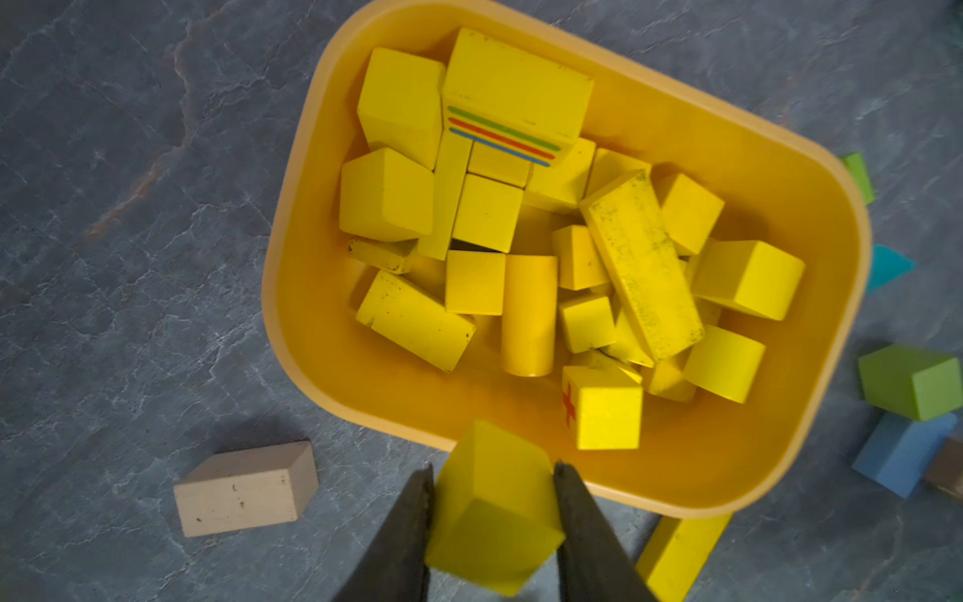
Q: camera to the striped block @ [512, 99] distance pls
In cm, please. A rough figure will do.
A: 14 cm, roughly.
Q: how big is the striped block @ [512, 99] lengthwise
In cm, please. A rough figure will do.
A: About 6 cm.
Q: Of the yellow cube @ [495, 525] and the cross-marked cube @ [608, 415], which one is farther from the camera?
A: Looks like the cross-marked cube.
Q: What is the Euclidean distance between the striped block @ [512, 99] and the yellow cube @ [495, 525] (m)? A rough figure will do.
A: Roughly 0.14 m.
